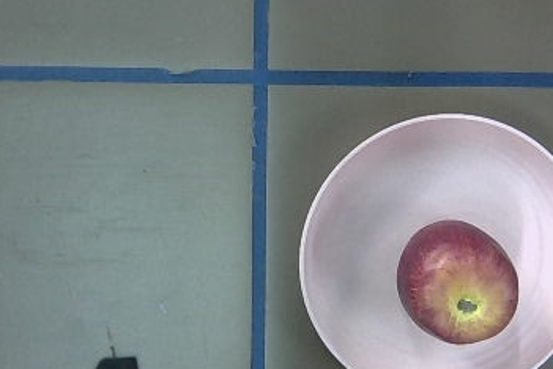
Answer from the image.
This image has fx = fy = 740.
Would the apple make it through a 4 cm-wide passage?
no
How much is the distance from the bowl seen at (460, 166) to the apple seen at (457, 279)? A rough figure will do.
9 cm
